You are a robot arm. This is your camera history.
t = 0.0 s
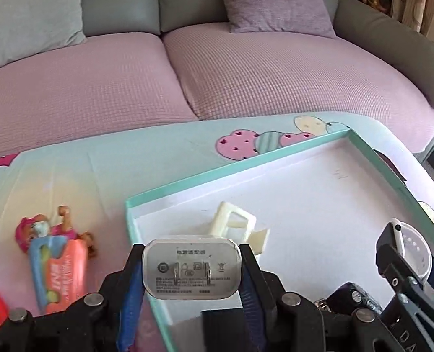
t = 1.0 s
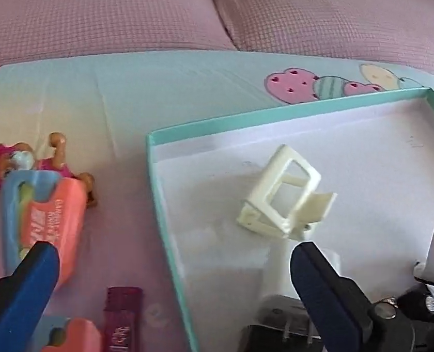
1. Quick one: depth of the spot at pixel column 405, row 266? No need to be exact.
19 cm
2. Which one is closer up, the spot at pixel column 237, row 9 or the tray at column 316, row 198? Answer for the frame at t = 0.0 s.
the tray at column 316, row 198
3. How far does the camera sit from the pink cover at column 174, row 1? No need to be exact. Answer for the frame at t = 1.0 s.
39 cm
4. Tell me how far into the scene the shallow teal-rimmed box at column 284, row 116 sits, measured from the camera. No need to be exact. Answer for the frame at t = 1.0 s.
23 cm
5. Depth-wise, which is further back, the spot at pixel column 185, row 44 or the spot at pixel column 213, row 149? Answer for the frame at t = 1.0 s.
the spot at pixel column 185, row 44
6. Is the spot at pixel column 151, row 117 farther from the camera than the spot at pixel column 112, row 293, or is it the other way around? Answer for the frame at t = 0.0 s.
the spot at pixel column 151, row 117
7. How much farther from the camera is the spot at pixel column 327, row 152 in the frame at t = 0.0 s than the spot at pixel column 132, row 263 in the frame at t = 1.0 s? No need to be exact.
13 cm
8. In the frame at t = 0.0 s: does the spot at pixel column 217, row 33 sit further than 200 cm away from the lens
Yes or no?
no
